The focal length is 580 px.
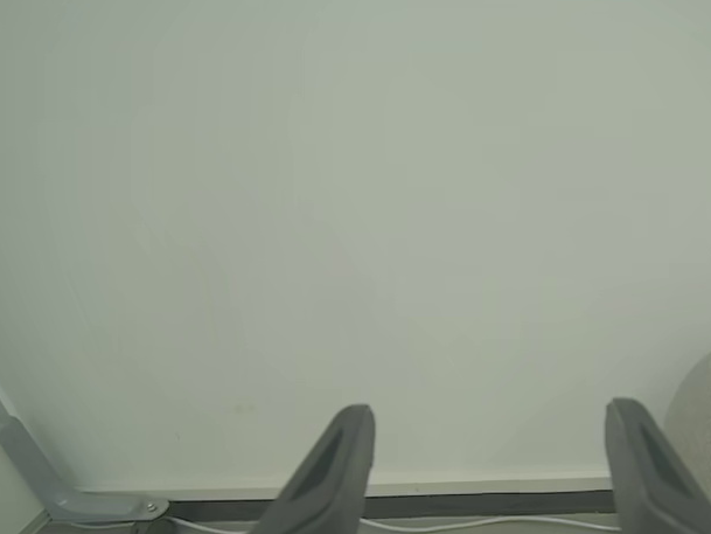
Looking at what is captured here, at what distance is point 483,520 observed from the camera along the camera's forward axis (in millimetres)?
803

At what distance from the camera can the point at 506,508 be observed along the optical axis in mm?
797

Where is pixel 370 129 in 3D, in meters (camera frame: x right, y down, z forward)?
(0.020, -0.148, 0.674)

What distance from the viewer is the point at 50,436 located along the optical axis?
1.044m

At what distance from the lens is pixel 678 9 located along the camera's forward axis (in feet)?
1.730

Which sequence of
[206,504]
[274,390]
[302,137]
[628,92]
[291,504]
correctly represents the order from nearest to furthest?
1. [291,504]
2. [628,92]
3. [302,137]
4. [274,390]
5. [206,504]

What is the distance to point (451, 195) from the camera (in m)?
0.668

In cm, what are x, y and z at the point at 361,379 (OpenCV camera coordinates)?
(0.6, 15.5, 80.4)

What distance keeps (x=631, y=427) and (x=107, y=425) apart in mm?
1031

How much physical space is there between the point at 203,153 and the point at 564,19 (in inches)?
16.91

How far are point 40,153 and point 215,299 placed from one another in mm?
264

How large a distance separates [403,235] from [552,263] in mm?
181

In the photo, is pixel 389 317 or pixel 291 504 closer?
pixel 291 504

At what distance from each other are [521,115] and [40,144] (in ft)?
1.921

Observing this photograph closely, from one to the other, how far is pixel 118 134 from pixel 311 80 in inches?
10.04

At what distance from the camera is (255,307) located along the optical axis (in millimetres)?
814

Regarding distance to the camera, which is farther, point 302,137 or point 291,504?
point 302,137

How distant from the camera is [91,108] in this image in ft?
2.551

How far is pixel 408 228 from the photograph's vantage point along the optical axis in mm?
700

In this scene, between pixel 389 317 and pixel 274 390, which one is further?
pixel 274 390

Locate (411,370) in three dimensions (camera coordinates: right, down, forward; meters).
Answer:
(0.073, 0.139, 0.773)

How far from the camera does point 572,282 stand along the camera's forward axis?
652 mm

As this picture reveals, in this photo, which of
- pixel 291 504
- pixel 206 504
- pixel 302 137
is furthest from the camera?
pixel 206 504
